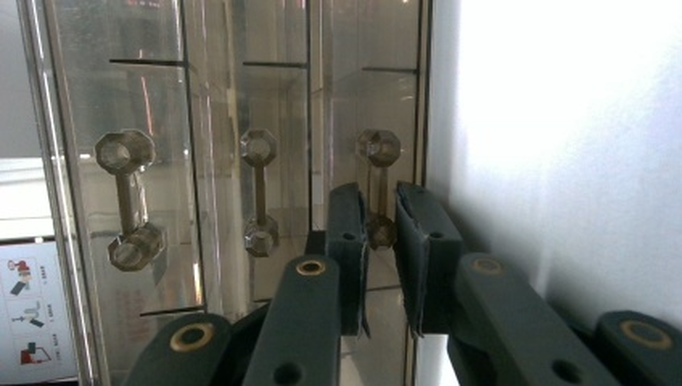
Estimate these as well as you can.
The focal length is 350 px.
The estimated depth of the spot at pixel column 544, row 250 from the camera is 7 cm.
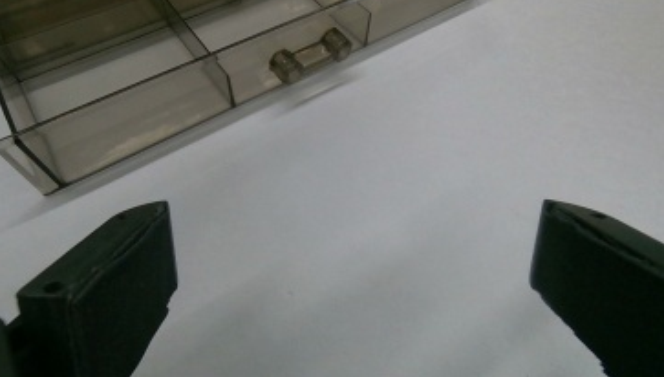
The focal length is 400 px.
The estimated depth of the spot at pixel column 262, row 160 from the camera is 16 cm.
